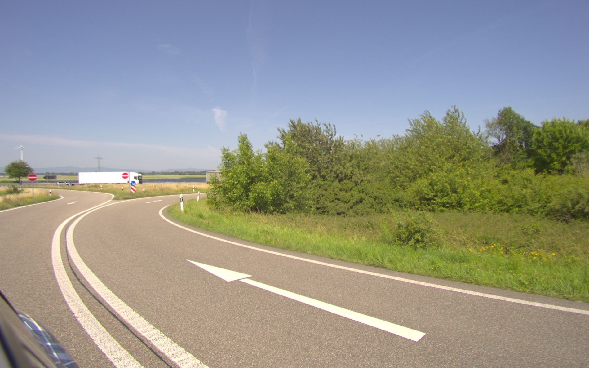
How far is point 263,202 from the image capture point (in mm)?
16353

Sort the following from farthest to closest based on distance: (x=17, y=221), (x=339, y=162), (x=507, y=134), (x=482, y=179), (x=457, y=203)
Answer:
(x=507, y=134), (x=339, y=162), (x=482, y=179), (x=457, y=203), (x=17, y=221)

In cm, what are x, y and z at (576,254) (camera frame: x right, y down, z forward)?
(559, 135, 624)

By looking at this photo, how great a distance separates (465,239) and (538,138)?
53.1m

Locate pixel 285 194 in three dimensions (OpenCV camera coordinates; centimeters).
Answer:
(-52, 61, 1809)

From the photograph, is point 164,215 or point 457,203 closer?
point 164,215

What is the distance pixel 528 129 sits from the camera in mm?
58699

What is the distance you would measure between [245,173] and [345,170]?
10333mm

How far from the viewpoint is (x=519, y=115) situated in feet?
198

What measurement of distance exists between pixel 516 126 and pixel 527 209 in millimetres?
51830

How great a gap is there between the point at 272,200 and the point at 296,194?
1.48m

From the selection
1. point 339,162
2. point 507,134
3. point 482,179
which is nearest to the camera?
point 482,179

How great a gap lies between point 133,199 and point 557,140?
5787 cm

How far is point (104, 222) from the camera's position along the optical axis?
13.6m

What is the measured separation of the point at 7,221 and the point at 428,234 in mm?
17512

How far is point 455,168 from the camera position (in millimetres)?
21502

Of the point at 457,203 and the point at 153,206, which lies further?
the point at 153,206

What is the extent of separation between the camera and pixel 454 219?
16.7 m

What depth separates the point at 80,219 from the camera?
48.8 feet

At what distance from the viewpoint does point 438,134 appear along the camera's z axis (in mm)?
27488

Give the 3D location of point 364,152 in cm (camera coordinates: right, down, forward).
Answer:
(622, -273, 2749)

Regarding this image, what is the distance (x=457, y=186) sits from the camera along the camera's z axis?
21.2 m

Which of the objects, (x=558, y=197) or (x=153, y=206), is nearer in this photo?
(x=558, y=197)
